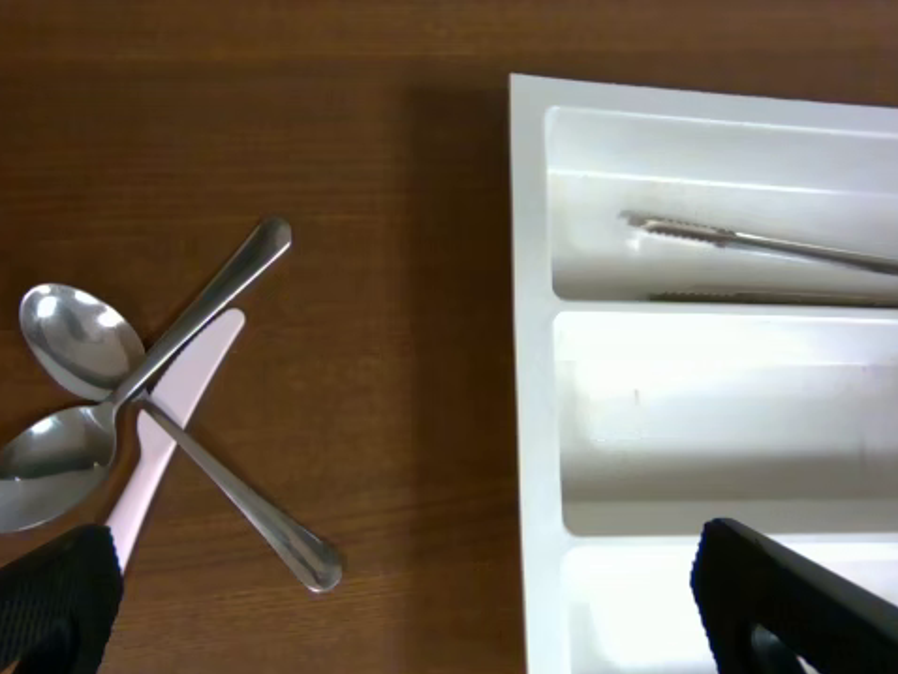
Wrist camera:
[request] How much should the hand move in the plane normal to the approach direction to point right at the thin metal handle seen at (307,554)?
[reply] You'd move 4.8 centimeters left and 14.3 centimeters down.
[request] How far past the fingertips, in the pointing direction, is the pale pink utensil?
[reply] 18.1 centimeters more.
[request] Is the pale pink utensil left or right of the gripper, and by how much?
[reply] It comes to 11.0 centimeters left.
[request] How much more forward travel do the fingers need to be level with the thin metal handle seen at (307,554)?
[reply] I'd say 14.0 centimeters.
